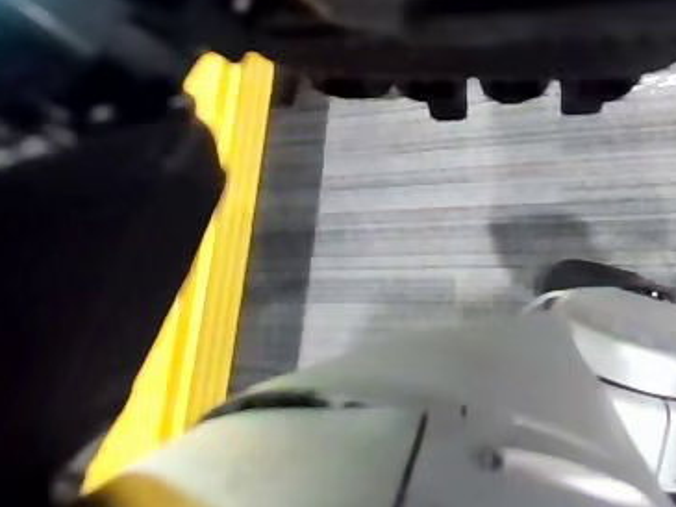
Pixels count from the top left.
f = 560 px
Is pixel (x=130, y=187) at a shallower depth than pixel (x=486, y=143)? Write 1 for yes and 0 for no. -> 1
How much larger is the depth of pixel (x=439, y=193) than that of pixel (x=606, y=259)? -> 10cm.
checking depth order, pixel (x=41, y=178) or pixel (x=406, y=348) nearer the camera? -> Pixel (x=41, y=178).
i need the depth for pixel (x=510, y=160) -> 66cm.
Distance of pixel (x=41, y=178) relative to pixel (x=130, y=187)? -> 1cm.
